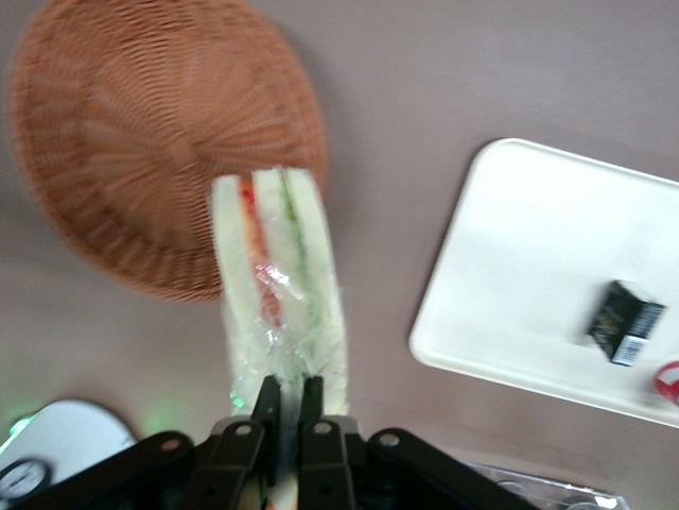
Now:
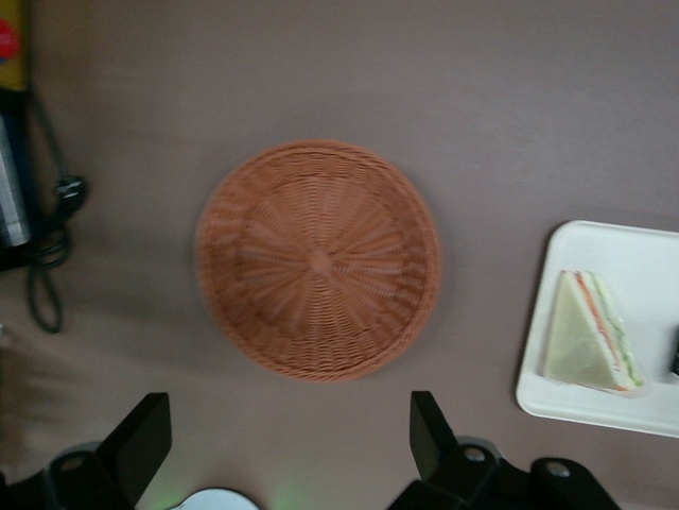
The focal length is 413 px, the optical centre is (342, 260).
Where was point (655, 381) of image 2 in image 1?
[566, 342]
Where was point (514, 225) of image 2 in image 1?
[432, 135]
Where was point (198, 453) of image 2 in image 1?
[54, 362]
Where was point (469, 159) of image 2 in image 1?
[384, 35]
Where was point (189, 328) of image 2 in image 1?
[30, 219]
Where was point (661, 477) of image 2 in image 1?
[551, 438]
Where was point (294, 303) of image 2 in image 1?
[152, 202]
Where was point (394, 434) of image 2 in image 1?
hidden
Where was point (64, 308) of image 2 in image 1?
out of view
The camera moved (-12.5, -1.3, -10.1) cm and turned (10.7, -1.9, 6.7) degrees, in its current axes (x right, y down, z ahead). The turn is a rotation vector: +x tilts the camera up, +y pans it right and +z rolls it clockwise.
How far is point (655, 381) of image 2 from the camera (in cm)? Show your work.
Same point in image 1: (566, 342)
Lens distortion: small
With the camera's turn undone = (566, 342) rotated by (-10.7, 1.9, -6.7) degrees = (610, 398)
Shift in x = 610 - 655 = -45 px
Pixels from centre = 610 - 342 = 268 px
Depth = (focal length * move right - pixels from centre * move ahead) / shift = (413 * (-12.5) - 268 * (-10.1)) / (-45) = (-5162.5 - (-2706.8)) / (-45) = -2455.7 / (-45) = 54.6 cm
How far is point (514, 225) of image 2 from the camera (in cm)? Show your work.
Same point in image 1: (432, 135)
Lens distortion: small
With the camera's turn undone = (432, 135) rotated by (-10.7, 1.9, -6.7) degrees = (432, 205)
Shift in x = 432 - 514 = -82 px
Pixels from centre = 432 - 342 = 90 px
Depth = (focal length * move right - pixels from centre * move ahead) / shift = (413 * (-12.5) - 90 * (-10.1)) / (-82) = (-5162.5 - (-909)) / (-82) = -4253.5 / (-82) = 51.9 cm
